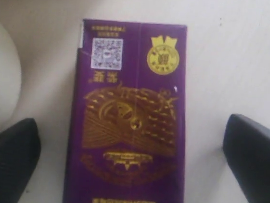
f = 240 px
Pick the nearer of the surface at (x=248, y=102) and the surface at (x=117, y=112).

surface at (x=117, y=112)

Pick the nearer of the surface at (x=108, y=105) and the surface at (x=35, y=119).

surface at (x=108, y=105)

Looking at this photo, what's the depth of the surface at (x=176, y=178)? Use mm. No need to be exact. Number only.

96

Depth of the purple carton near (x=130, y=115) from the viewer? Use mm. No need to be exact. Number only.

97

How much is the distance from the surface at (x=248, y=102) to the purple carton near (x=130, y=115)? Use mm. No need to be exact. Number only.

73

